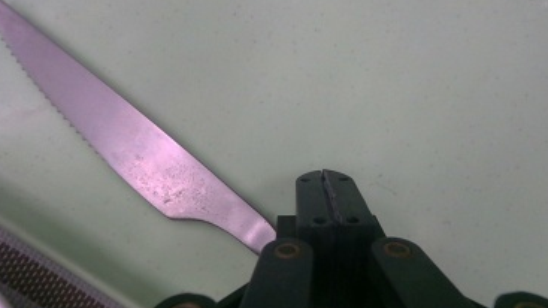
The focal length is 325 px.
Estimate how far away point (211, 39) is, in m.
0.117
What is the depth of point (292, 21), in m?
0.119
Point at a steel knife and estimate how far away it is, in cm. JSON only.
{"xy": [128, 144], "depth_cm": 11.3}
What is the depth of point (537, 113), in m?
0.120
